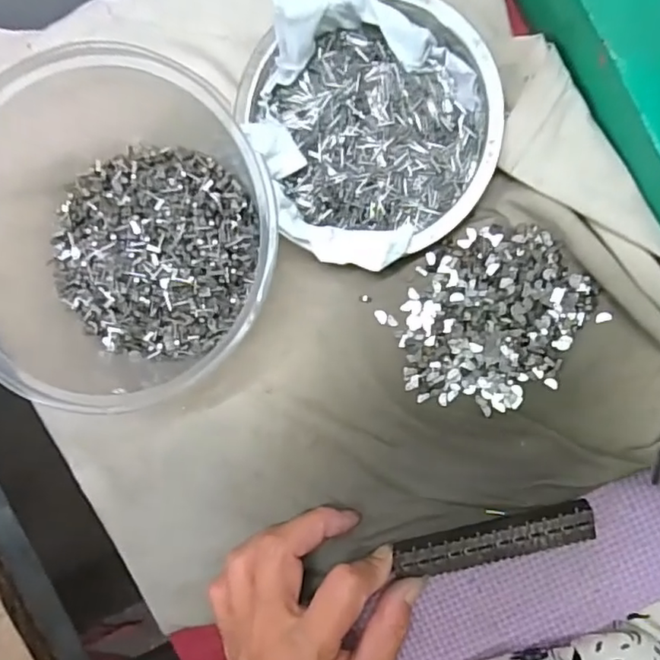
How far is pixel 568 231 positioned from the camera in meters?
0.268

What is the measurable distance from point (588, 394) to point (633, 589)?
0.335 feet

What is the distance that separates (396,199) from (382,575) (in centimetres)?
17.9

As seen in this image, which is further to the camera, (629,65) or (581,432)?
(581,432)

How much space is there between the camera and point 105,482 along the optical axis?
31.1 centimetres

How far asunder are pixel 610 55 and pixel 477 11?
0.254 feet

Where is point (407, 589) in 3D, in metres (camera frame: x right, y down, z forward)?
(0.038, 0.127, 0.272)

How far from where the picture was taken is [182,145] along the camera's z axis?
293mm

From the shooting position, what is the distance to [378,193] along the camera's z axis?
290 millimetres

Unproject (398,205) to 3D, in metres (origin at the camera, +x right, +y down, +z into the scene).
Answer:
(0.034, -0.060, 0.289)

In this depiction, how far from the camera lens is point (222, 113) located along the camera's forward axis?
9.26 inches

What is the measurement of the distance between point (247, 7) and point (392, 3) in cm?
7.9

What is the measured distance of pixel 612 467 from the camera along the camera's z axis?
268 mm

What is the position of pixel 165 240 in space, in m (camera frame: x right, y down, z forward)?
(-0.077, -0.041, 0.283)

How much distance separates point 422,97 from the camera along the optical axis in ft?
0.946

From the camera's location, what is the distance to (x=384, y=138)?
0.290m

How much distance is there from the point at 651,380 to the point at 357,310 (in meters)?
0.145

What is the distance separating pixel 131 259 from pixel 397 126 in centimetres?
14.3

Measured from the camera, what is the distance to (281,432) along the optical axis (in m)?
0.298
